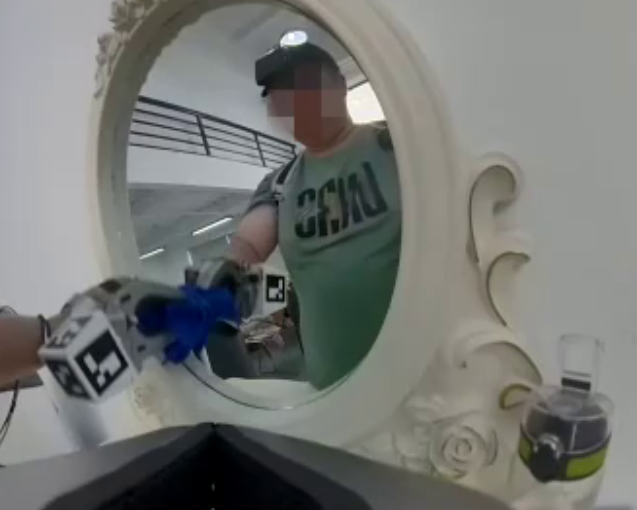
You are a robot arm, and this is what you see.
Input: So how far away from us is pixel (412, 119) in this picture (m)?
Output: 0.219 m
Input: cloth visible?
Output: Yes
